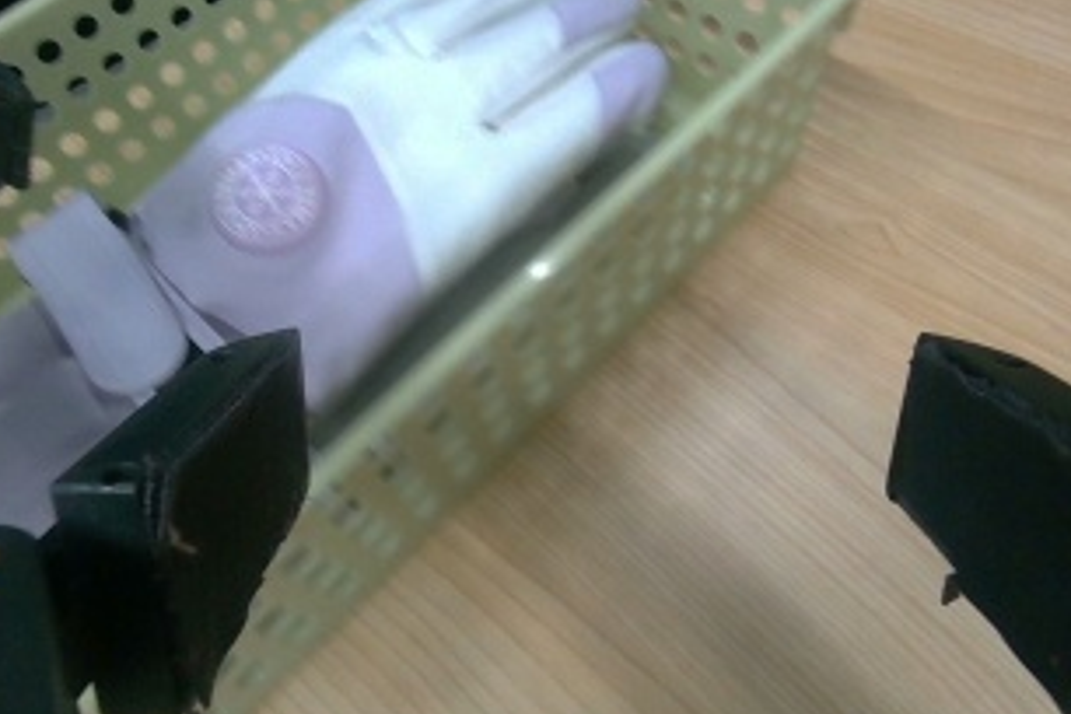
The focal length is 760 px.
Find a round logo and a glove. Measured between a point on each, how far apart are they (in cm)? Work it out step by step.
Round logo: pixel (253, 197), depth ≈ 19.9 cm
Glove: pixel (379, 117), depth ≈ 20.8 cm
Difference across the image ≈ 3.9 cm
Depth difference = 20.8 − 19.9 = 0.9 cm
Distance = √(difference across the image² + depth difference²) = √(3.9² + 0.9²) = 4.0 cm
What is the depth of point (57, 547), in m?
0.06
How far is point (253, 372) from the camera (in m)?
0.08
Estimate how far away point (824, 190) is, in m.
0.27
